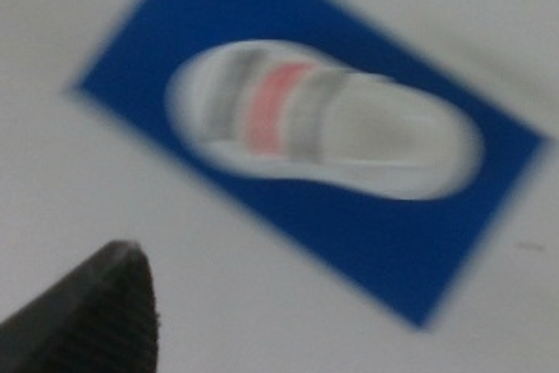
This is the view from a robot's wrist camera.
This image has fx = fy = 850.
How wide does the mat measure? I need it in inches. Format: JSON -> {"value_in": 3.9}
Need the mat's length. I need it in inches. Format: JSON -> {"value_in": 7.5}
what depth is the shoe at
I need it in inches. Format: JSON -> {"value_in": 14.1}
